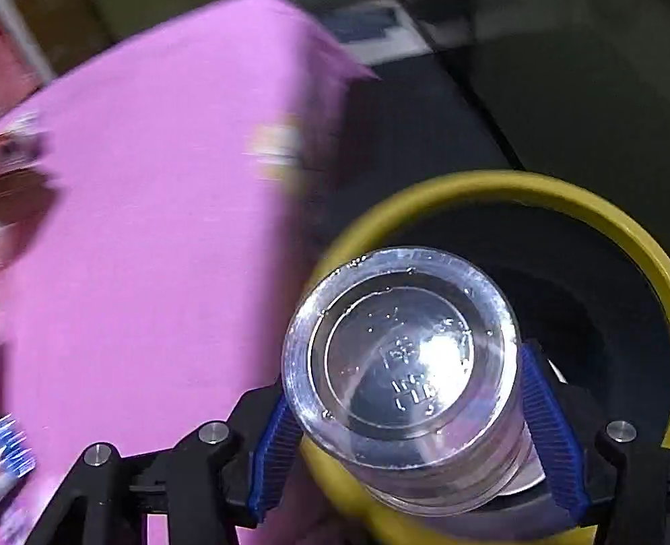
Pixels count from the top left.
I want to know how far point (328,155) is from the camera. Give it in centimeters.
34.3 cm
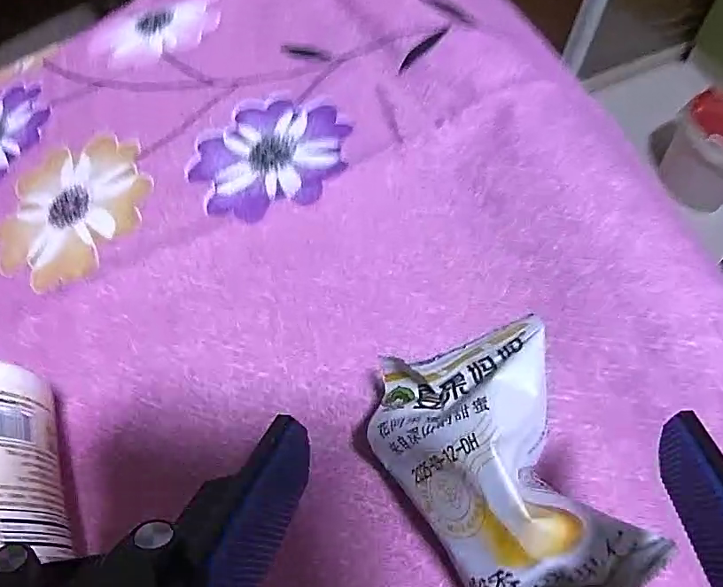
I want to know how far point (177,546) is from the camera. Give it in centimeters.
7.6 cm
